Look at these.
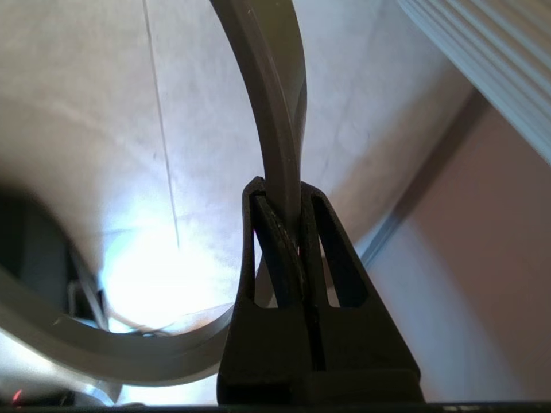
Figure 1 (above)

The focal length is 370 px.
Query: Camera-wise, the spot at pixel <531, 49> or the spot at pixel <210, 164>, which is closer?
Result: spot at pixel <531, 49>
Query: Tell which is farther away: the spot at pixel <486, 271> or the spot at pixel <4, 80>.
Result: spot at pixel <486, 271>
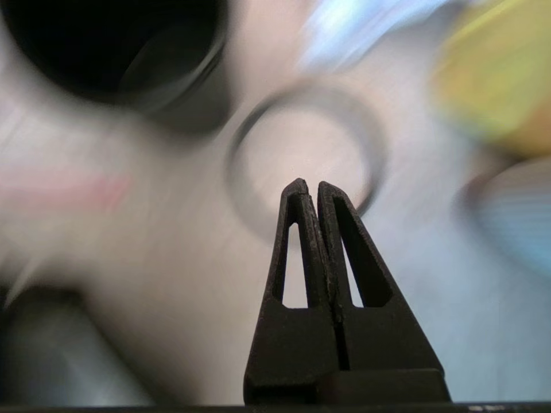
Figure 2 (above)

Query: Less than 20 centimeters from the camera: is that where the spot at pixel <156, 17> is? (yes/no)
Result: no
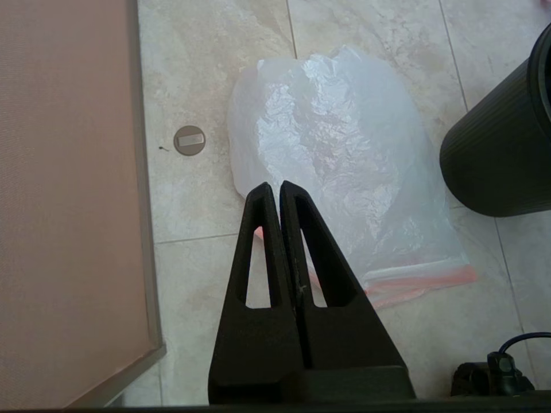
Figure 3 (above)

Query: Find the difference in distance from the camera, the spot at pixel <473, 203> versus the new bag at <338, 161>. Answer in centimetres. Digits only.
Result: 10.7
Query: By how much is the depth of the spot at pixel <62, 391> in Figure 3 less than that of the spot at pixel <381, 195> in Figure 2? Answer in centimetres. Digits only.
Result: 30.4
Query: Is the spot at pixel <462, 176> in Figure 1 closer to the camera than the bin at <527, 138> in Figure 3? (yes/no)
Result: no
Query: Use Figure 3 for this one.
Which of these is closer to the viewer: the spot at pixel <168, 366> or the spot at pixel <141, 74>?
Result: spot at pixel <168, 366>
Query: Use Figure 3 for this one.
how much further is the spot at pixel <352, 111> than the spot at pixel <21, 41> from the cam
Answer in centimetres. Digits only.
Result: 21.3
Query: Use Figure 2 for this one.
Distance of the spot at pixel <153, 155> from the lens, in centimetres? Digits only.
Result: 64.0
